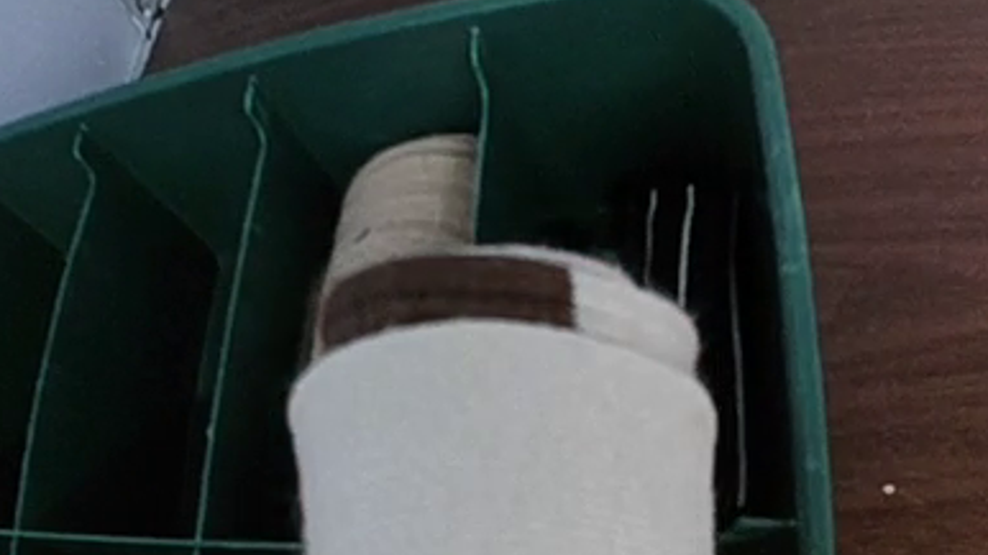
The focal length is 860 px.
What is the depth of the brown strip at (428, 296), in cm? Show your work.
Physical size ≈ 2.5 cm
Edge pixels: (320, 307), (570, 283)
Apparent size = √((570 − 320)² + (307 − 283)²) = 251 px
Depth = focal length × physical size ÷ apparent size = 860 × 2.5 ÷ 251 = 8.6 cm
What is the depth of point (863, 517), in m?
0.198
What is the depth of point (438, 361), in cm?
7.6
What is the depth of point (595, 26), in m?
0.180
